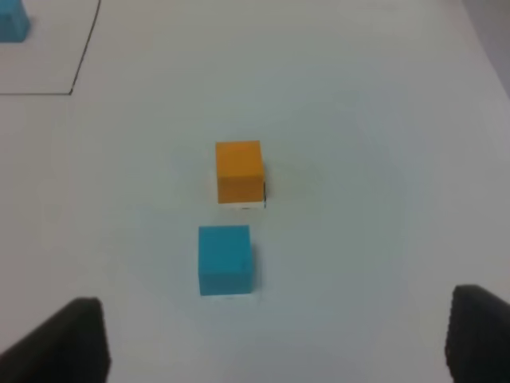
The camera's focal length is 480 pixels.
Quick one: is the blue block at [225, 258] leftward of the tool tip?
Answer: Yes
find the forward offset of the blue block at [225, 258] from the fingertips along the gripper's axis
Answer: About 21.8 cm
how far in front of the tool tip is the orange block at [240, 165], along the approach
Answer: About 29.4 cm
